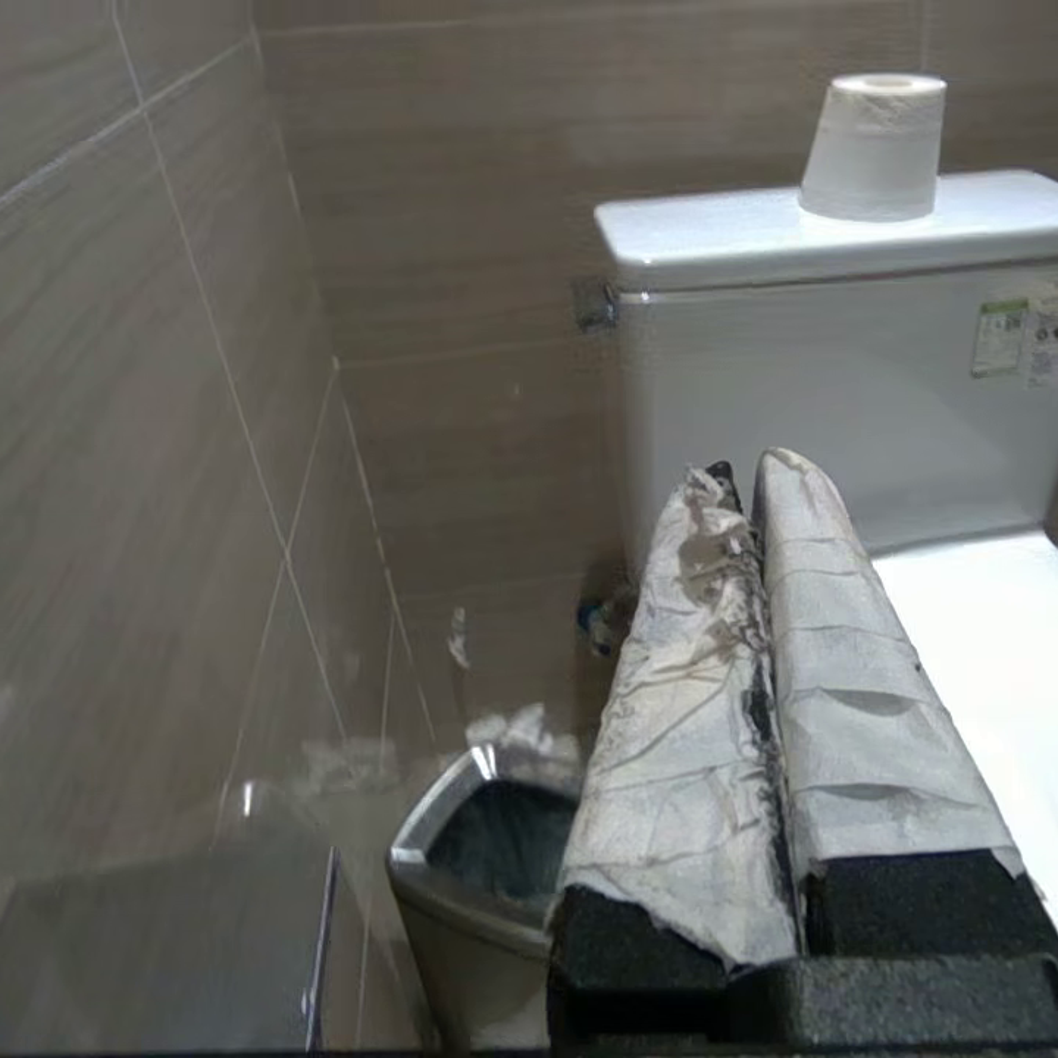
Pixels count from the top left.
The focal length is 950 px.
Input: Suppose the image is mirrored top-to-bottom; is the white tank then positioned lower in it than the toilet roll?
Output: no
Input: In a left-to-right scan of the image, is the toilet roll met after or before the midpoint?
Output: after
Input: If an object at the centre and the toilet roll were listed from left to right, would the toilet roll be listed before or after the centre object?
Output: after
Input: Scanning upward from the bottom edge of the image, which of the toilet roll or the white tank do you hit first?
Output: the white tank
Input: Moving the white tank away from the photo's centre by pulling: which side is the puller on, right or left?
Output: right
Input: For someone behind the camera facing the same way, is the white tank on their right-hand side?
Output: yes
